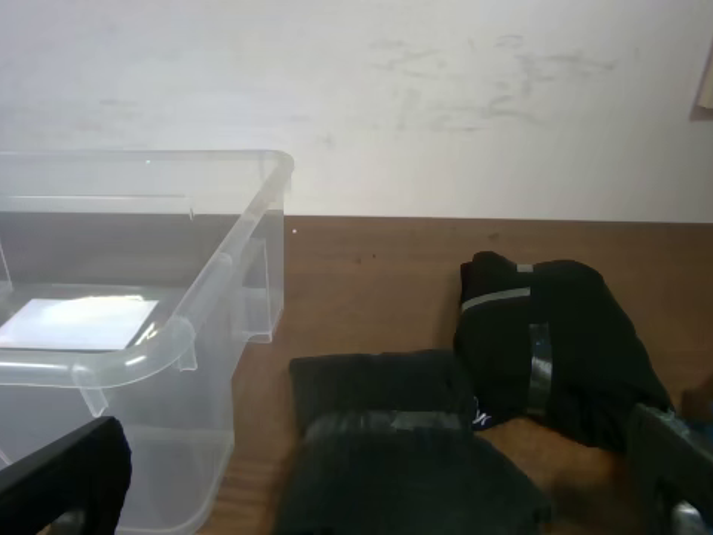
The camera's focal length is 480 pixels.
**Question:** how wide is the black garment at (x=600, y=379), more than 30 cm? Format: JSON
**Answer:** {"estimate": false}

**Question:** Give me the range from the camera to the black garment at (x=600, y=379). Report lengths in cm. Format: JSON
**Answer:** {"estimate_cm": 29.2}

